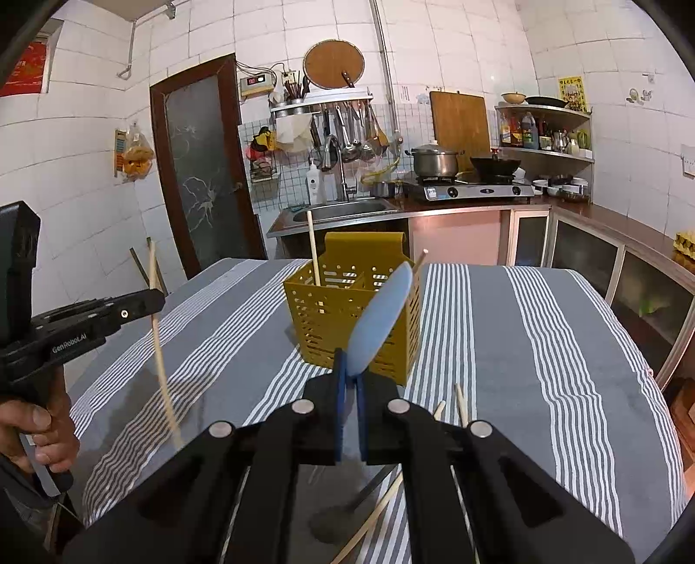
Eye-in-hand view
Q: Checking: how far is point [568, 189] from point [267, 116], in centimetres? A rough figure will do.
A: around 192 centimetres
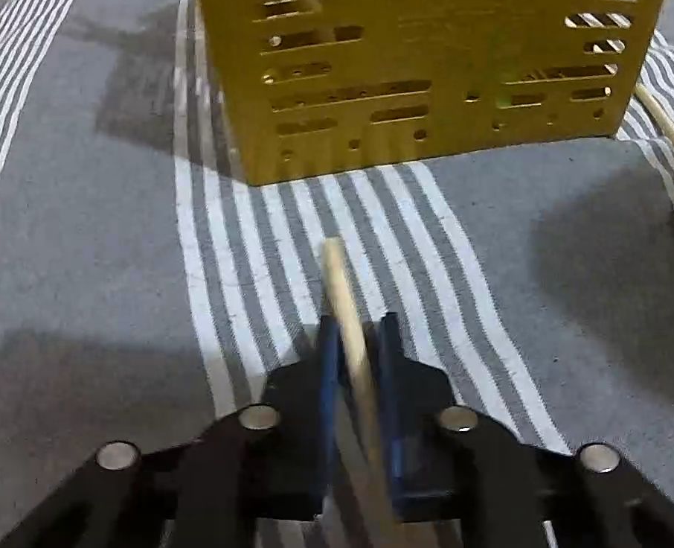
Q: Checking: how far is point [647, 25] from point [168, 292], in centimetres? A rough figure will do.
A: around 18 centimetres
